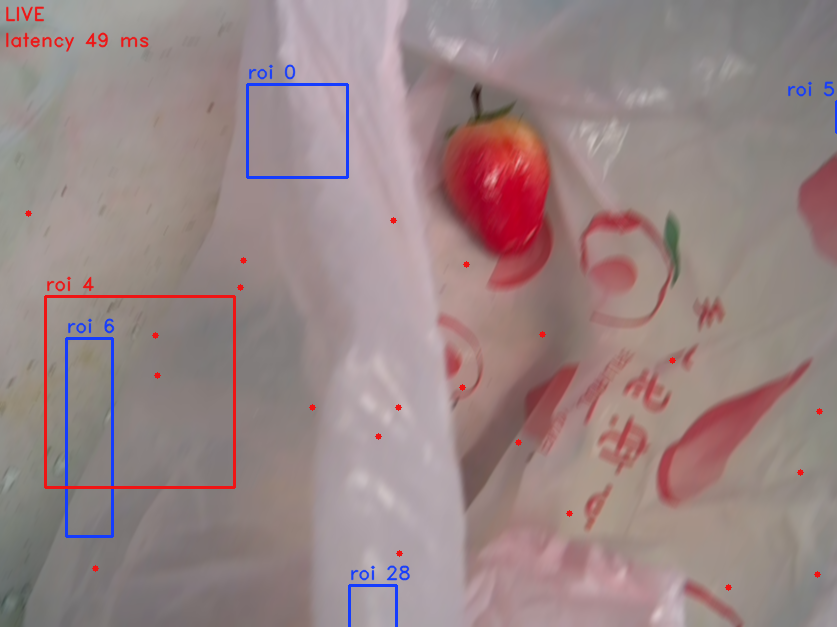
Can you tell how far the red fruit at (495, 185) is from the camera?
28.8 cm.

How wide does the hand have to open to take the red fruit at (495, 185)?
6.1 cm.

